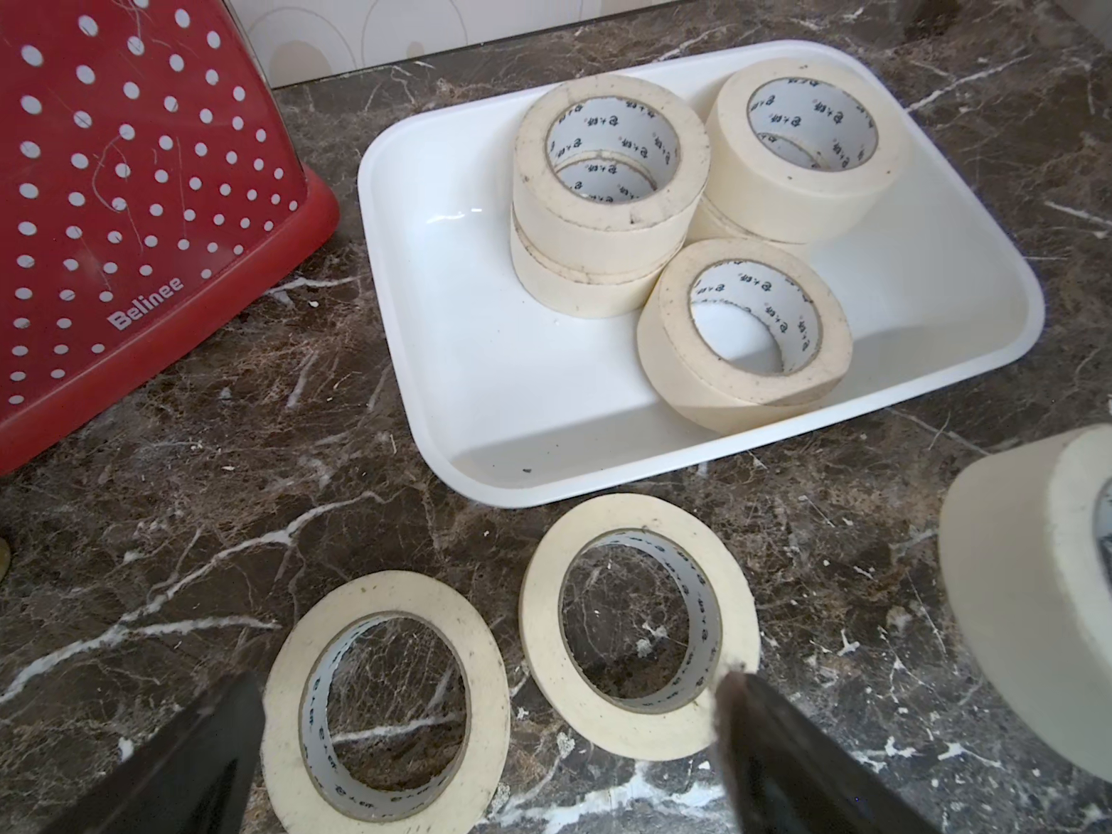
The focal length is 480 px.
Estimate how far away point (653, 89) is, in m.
0.305
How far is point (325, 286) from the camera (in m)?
0.348
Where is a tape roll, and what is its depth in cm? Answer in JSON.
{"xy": [656, 726], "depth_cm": 21.8}
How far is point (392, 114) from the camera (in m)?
0.412
